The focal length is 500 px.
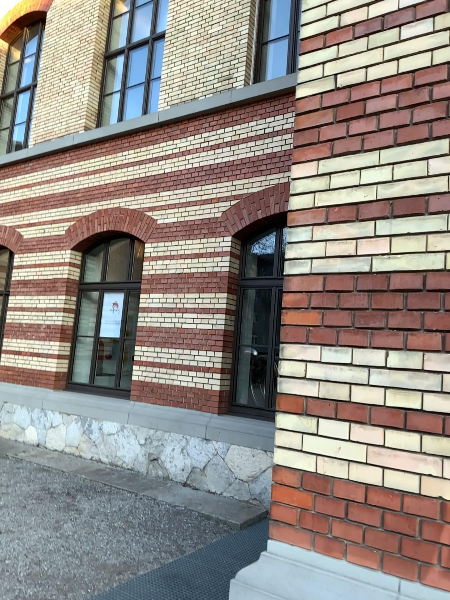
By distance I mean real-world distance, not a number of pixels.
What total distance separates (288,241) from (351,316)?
426 millimetres

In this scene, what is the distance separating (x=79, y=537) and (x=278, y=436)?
9.69ft

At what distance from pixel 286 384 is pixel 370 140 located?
3.39 ft

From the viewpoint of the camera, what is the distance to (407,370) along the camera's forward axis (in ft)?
5.75

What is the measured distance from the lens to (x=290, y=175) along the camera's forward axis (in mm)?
2193

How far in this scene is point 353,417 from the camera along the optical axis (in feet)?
6.07

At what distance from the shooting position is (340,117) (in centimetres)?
207

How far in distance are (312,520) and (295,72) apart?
1.89 m

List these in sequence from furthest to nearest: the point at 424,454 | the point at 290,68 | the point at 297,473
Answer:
the point at 290,68 > the point at 297,473 > the point at 424,454

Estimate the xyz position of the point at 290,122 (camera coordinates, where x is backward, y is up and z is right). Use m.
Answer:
(-2.33, 0.80, 0.31)

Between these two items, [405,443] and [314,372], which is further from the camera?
[314,372]

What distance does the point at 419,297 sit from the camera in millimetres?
1771

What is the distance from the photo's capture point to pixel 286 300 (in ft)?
6.87

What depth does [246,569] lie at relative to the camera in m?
1.92

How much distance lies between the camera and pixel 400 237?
1.85 metres

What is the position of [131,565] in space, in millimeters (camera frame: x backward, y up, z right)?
(-4055, -2208, -756)

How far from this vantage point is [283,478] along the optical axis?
1979mm

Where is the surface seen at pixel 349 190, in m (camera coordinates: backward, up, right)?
(-2.00, 0.42, 0.50)

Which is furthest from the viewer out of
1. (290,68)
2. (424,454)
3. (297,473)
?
(290,68)

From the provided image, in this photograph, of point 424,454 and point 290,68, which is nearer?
point 424,454

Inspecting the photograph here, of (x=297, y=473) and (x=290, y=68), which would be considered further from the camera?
(x=290, y=68)

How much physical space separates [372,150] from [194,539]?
3779mm

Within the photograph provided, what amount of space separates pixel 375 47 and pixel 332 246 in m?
0.84
